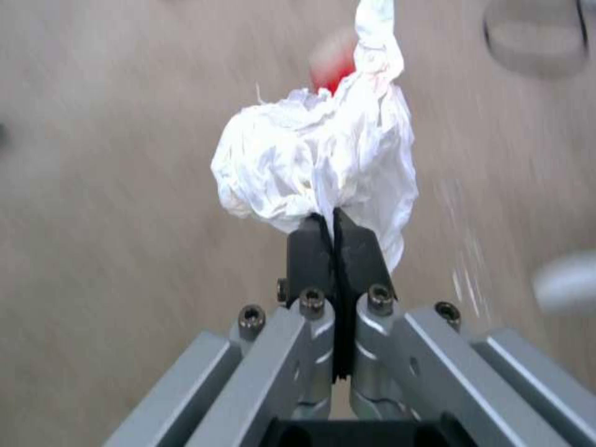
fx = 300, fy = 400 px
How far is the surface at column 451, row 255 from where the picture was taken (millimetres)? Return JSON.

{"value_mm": 450}

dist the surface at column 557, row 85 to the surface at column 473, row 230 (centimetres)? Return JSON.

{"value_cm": 36.6}

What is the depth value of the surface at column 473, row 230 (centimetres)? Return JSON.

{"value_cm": 47.1}

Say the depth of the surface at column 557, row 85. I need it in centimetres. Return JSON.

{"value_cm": 61.8}

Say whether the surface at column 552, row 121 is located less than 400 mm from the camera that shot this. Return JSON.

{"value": false}

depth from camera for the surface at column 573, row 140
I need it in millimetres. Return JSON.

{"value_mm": 561}

